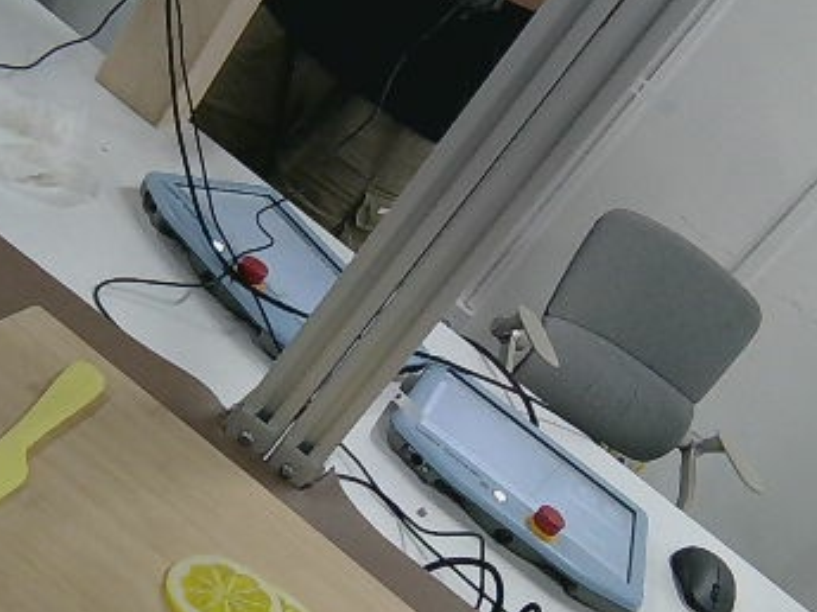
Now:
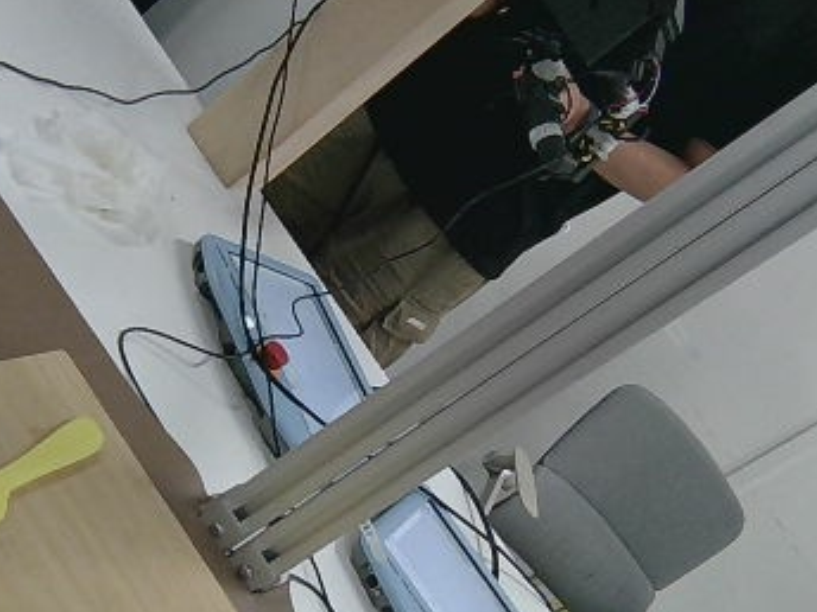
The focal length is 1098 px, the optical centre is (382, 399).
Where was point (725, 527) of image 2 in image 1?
[743, 324]
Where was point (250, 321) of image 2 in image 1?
[219, 244]
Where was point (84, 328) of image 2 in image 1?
[52, 283]
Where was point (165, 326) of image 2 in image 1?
[135, 271]
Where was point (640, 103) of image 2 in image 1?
out of view
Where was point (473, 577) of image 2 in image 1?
[514, 430]
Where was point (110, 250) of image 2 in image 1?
[57, 213]
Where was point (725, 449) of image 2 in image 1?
[723, 247]
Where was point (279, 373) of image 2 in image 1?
[262, 286]
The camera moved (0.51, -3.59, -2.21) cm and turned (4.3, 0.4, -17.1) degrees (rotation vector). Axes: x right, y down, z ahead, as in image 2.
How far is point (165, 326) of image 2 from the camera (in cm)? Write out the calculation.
Same point in image 1: (135, 271)
Lens distortion: small
Corrected for the turn = (135, 271) rotated by (-4.3, -0.4, 17.1) degrees = (165, 285)
Shift in y = 285 - 326 = -41 px
Pixels from centre = 285 - 399 = -114 px
Depth = (focal length * move down - pixels from centre * move ahead) / shift = (1098 * (-3.59) - (-114) * (-2.21)) / (-41) = (-3941.82 - 251.94) / (-41) = -4193.76 / (-41) = 102.3 cm
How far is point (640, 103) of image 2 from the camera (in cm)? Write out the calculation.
Same point in image 1: out of view, so can't triangulate
Depth by eye ≈ 125.5 cm
